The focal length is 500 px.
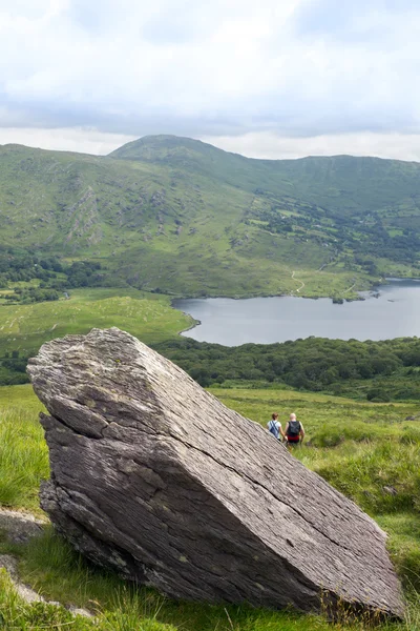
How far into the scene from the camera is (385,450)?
15117 millimetres

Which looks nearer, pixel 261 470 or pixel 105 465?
pixel 105 465

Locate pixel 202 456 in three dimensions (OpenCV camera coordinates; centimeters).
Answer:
(-15, 273, 961)

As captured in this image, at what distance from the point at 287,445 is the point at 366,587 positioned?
35.1 ft

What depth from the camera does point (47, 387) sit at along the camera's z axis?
10156mm

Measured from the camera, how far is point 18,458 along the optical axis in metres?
11.6

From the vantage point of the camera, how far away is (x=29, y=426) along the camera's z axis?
48.5ft

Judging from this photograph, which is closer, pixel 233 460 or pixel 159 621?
pixel 159 621

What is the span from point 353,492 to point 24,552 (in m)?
9.02

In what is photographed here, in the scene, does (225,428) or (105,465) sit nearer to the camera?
(105,465)

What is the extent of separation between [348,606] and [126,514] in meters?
4.76

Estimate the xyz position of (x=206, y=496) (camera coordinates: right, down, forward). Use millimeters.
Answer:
(-66, 3261, 8953)

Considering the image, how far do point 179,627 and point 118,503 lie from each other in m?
2.32

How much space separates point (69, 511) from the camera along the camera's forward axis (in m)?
9.66

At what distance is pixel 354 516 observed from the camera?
11.9m

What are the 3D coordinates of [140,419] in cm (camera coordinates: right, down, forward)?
(-135, 200, 962)

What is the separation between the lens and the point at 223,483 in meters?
9.45

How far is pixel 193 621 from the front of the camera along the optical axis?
8484 mm

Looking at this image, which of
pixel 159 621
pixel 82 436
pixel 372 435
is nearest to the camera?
pixel 159 621

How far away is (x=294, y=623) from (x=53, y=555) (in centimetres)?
448

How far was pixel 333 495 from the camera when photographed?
12.3 meters

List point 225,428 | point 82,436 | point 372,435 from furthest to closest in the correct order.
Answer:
point 372,435 > point 225,428 > point 82,436

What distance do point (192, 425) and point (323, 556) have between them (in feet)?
12.6
